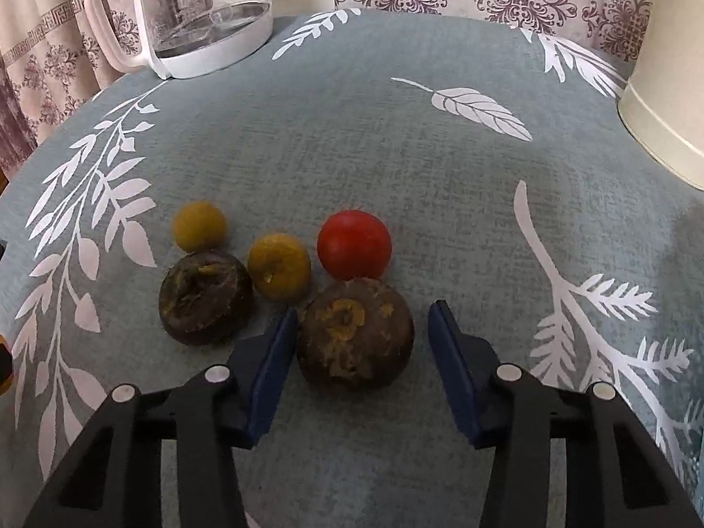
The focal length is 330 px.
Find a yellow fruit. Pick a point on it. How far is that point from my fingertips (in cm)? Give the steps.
Where the fingertips would meet: pixel (365, 315), depth: about 12.9 cm
Yellow fruit: pixel (280, 266), depth: about 12.4 cm
Ahead = object depth - fingertip depth = 12.4 - 12.9 = -0.5 cm
Right of the fingertips: about -3.3 cm
Down from the fingertips: about -2.0 cm
Distance = sqrt(ahead^2 + right^2 + down^2) = sqrt((-0.5)^2 + (-3.3)^2 + (-2.0)^2) = 3.9 cm
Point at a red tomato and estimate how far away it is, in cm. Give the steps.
Location: (355, 246)
Edges: (317, 245), (391, 245)
Span in the image = 391 - 317 = 74 px
Real span: about 2.9 cm
Depth = focal length * real span / span in the image = 330 * 2.9 / 74 = 12.9 cm
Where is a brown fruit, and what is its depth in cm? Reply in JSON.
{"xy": [355, 341], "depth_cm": 9.9}
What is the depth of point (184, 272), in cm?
11.8
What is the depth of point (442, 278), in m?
0.133
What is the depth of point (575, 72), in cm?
25.1
